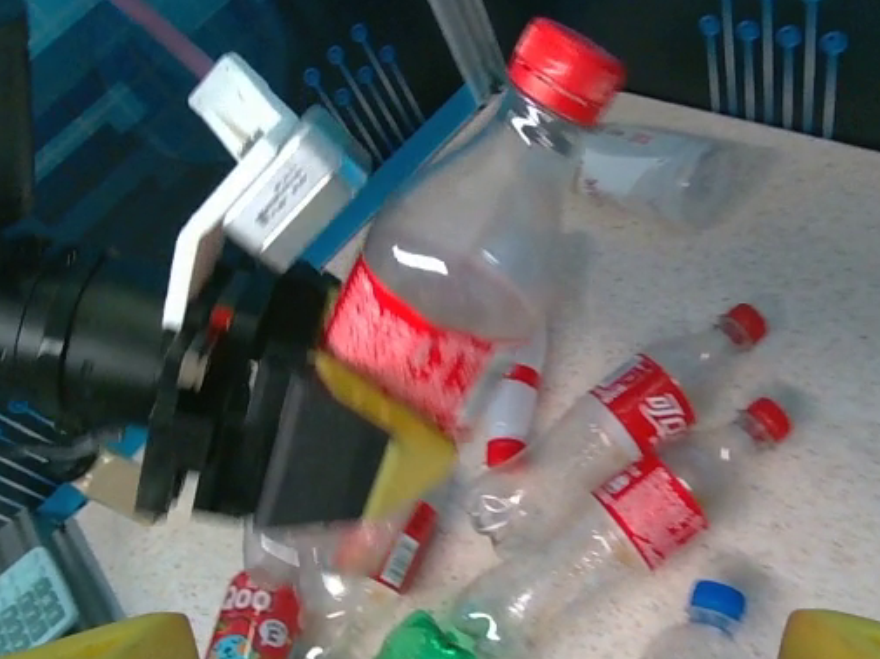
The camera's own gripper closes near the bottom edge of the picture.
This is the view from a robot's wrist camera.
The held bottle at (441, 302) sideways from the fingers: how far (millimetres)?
Left: 12 mm.

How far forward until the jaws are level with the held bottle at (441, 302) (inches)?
About 5.0 in.

